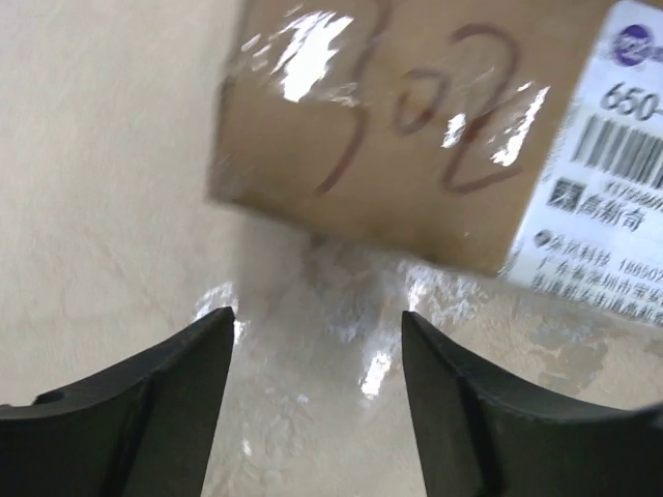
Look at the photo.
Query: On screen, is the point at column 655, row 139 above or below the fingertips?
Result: above
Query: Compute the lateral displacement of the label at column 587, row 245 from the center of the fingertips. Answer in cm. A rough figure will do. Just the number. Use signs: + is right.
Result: 7
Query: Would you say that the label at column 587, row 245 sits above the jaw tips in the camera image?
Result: yes
